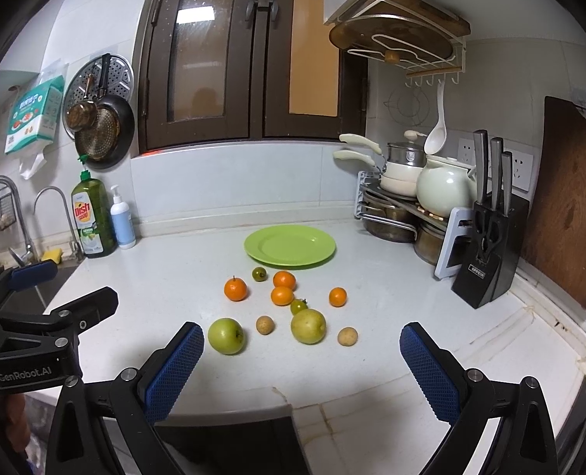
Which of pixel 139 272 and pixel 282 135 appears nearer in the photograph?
pixel 139 272

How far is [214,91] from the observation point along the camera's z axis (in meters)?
0.629

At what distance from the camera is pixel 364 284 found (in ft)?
1.505

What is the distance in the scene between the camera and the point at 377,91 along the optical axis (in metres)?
0.659

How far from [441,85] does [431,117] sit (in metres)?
0.126

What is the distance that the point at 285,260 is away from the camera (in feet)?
1.750

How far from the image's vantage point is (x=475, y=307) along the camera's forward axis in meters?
0.363

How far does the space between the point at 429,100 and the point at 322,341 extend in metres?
0.714

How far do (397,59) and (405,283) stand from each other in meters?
0.551

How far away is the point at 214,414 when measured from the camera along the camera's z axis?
0.685 ft

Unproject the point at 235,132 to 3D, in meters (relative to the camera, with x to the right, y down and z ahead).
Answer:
(-0.183, -0.333, 0.689)

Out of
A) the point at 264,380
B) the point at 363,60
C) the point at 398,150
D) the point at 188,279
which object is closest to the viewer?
the point at 264,380

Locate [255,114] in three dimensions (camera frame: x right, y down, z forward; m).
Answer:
(-0.119, -0.391, 0.679)

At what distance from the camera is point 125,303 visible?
1.226ft

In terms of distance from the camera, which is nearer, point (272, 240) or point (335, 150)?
point (272, 240)

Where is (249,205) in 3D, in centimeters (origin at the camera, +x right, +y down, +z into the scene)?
(-13.5, -9.9, 73.0)

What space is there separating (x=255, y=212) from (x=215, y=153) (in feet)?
0.730

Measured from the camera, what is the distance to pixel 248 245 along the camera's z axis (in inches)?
22.54

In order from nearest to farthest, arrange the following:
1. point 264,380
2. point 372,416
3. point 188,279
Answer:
point 372,416 → point 264,380 → point 188,279

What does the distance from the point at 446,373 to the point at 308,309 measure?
27.1 cm

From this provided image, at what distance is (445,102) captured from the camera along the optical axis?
540mm

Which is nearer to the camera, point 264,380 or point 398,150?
point 264,380

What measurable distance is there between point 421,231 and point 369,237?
162mm
